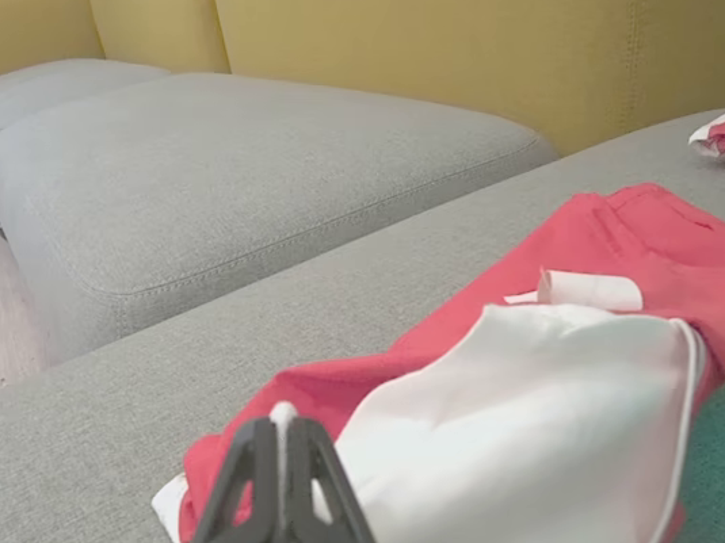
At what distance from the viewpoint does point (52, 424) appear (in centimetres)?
31.1

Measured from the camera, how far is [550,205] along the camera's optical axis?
47.4cm

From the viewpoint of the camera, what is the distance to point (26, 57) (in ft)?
7.931

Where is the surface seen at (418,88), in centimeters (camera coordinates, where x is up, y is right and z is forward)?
(26.0, 7.7, 103.1)

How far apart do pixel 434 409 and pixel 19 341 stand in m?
1.301

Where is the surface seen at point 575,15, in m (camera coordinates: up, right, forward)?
(0.266, 0.221, 0.779)

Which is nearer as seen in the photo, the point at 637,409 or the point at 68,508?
the point at 637,409

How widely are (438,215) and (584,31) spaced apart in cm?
39.1

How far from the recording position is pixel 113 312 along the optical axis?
567 millimetres

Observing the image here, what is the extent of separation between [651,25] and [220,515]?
78.4 centimetres

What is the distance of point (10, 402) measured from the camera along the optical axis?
1.149ft

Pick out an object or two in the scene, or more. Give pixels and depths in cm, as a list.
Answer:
- garment (537, 410): 13.6 cm

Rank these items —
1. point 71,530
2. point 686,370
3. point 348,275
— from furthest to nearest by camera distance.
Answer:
point 348,275, point 71,530, point 686,370

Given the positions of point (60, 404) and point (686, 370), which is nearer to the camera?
point (686, 370)

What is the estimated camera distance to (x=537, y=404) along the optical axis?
13.7cm

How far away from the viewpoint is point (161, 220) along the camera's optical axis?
0.641 m

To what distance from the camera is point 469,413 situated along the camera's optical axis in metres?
0.135

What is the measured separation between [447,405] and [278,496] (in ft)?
0.203
